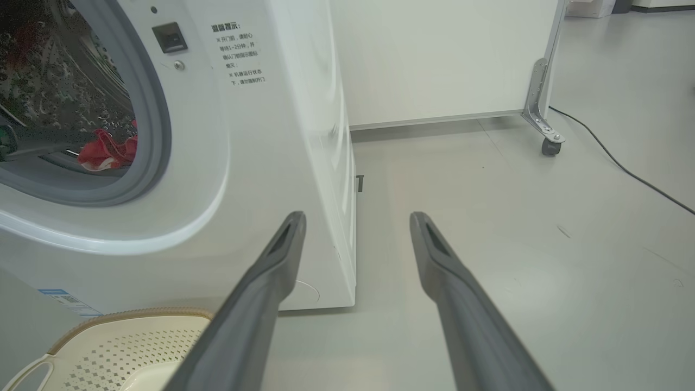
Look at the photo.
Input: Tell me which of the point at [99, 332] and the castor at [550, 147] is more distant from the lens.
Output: the castor at [550, 147]
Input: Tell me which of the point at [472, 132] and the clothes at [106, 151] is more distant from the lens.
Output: the point at [472, 132]
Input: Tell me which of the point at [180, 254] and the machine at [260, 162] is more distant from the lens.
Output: the point at [180, 254]
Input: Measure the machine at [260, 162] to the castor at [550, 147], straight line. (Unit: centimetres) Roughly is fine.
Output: around 82 cm
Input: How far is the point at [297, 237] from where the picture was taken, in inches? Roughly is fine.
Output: around 4 in
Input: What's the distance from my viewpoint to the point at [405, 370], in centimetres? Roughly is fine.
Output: around 40 cm
